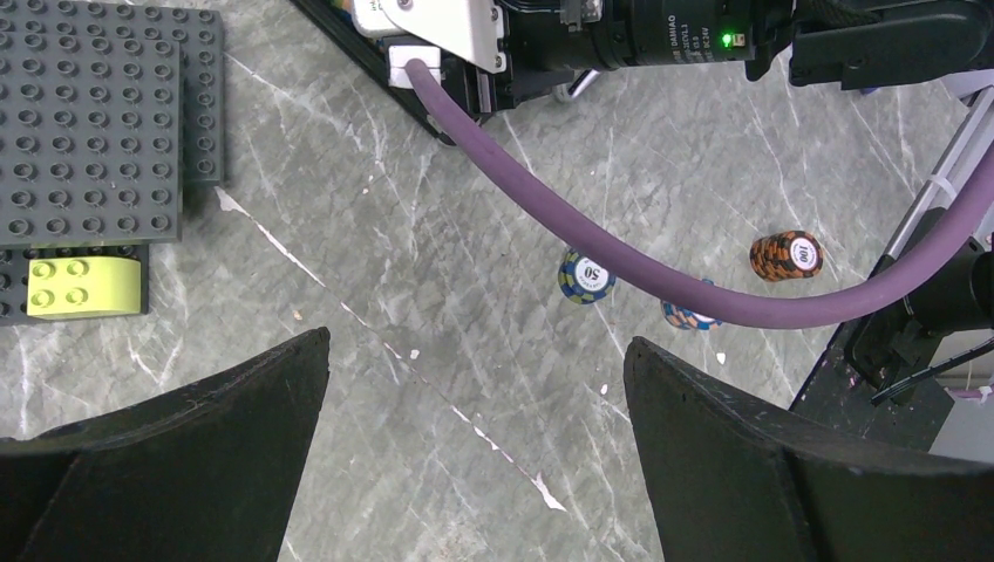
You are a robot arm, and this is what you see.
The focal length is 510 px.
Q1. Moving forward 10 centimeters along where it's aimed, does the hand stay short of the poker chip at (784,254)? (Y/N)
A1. Y

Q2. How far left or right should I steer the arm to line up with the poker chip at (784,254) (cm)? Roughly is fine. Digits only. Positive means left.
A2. -24

